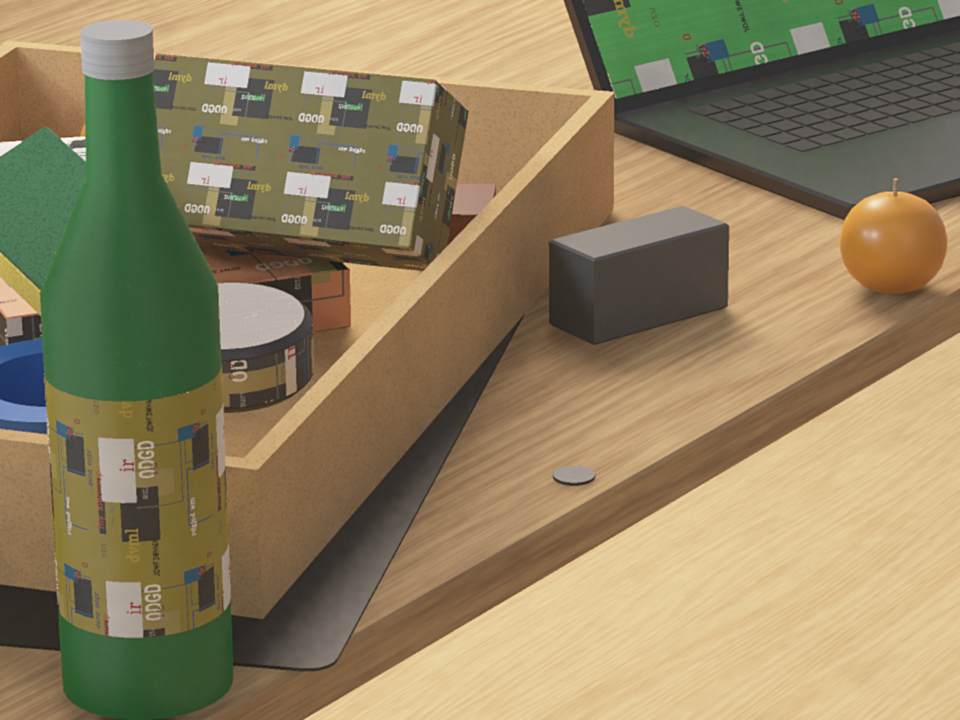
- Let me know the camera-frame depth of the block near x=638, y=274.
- Depth: 197 centimeters.
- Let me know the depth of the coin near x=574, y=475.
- Depth: 180 centimeters.
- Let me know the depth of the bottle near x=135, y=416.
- Depth: 150 centimeters.
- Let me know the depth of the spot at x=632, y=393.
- Depth: 190 centimeters.
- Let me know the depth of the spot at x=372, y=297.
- Depth: 203 centimeters.
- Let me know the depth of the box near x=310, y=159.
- Depth: 193 centimeters.
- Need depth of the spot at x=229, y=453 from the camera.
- 182 centimeters or so.
